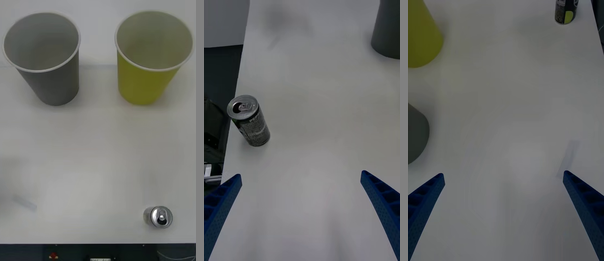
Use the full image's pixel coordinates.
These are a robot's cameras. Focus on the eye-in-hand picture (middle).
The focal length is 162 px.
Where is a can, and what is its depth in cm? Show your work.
Position in the image: (247, 121)
Opposite edges: (236, 127), (262, 114)
Size in the image = √((262 − 236)² + (127 − 114)²) = 29 px
Real size ≈ 4.9 cm
Depth = focal length × real size ÷ size in the image = 162 × 4.9 ÷ 29 = 27.4 cm
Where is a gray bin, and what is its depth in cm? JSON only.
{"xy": [387, 28], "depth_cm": 43.6}
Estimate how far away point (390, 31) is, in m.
0.44
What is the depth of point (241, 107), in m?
0.26
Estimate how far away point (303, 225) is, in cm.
26.0
